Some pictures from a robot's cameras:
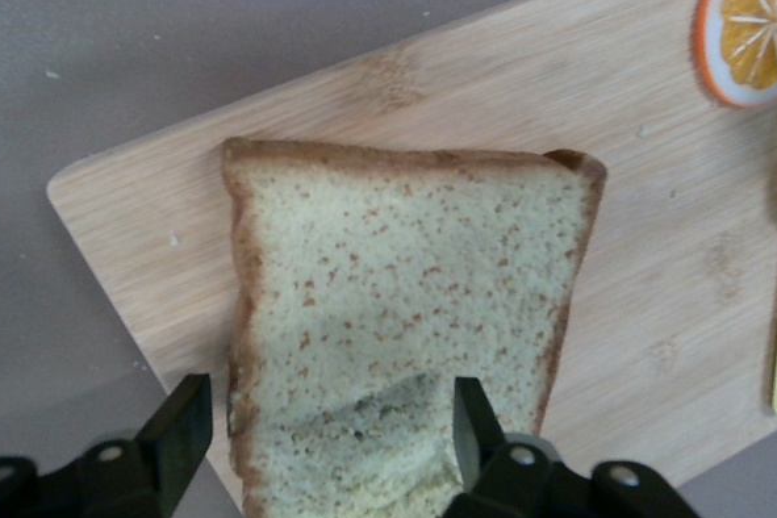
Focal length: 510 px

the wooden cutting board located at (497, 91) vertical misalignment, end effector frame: 9.7 cm up
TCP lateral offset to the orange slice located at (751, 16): 14.0 cm right
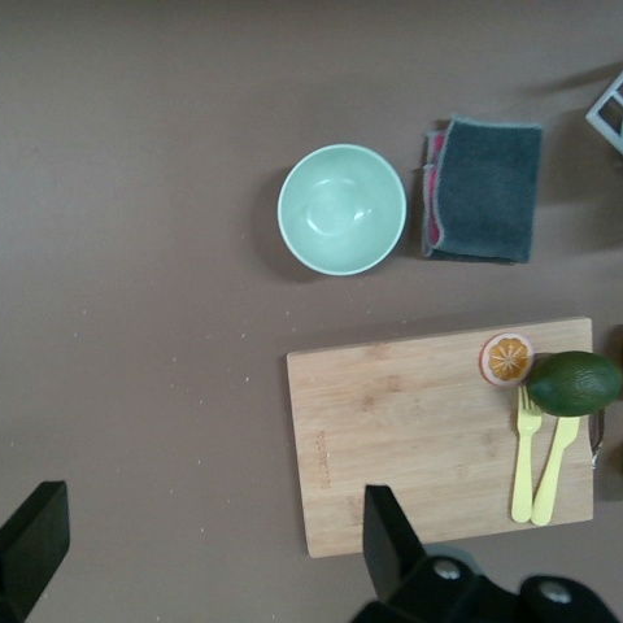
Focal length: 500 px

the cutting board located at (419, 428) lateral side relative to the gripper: right
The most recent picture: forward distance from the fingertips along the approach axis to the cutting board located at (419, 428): 36.7 cm
